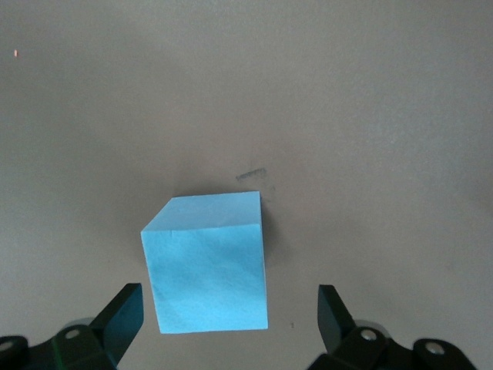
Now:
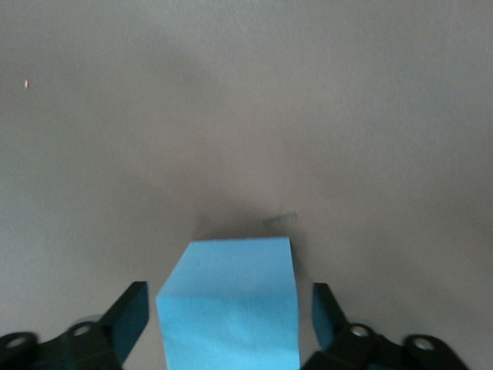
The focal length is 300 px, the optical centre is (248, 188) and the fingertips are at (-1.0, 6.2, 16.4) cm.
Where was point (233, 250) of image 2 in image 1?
[209, 201]
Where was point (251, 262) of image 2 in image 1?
[224, 208]
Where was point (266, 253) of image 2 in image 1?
[237, 202]
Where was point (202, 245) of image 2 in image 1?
[182, 199]
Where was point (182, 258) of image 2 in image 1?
[165, 207]
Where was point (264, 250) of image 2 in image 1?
[236, 200]
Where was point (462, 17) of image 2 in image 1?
out of view
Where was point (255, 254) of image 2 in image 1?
[228, 203]
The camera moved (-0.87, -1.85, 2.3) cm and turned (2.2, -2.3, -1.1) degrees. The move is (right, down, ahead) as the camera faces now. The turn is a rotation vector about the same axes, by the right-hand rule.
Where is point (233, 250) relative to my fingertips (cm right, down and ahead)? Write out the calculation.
Same point in image 1: (209, 201)
Lens distortion: small
Corrected for the turn = (209, 201) rotated by (-2.2, 2.3, 1.1) degrees = (221, 212)
Disparity in y = 212 - 250 = -38 px
Pixels from centre = 212 - 188 = 24 px
Depth = (focal length * move down - pixels from centre * move ahead) / disparity = (300 * (-1.85) - 24 * 2.3) / (-38) = (-555 - 55.2) / (-38) = -610.2 / (-38) = 16.1 cm
Right of the camera = (x - centre x) * depth / focal length = (233 - 248) * 16.1 / 300 = -0.8 cm
Down from the camera = (y - centre y) * depth / focal length = (250 - 188) * 16.1 / 300 = 3.3 cm
From the fingertips = (right, down, depth) - fingertips = (-0.8, 3.3, 16.1) - (-1.0, 6.2, 16.4) = (0.2, -2.9, -0.3) cm
If I closed now, would that point be between the fingertips? no
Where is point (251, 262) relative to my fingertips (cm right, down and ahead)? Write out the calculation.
Same point in image 1: (224, 208)
Lens distortion: small
Corrected for the turn = (224, 208) rotated by (-2.2, 2.3, 1.1) degrees = (236, 219)
Disparity in y = 219 - 262 = -43 px
Pixels from centre = 219 - 188 = 31 px
Depth = (focal length * move down - pixels from centre * move ahead) / disparity = (300 * (-1.85) - 31 * 2.3) / (-43) = (-555 - 71.3) / (-43) = -626.3 / (-43) = 14.6 cm
Right of the camera = (x - centre x) * depth / focal length = (251 - 248) * 14.6 / 300 = 0.1 cm
Down from the camera = (y - centre y) * depth / focal length = (262 - 188) * 14.6 / 300 = 3.6 cm
From the fingertips = (right, down, depth) - fingertips = (0.1, 3.6, 14.6) - (-1.0, 6.2, 16.4) = (1.1, -2.6, -1.8) cm
If I closed now, would that point be between the fingertips? no
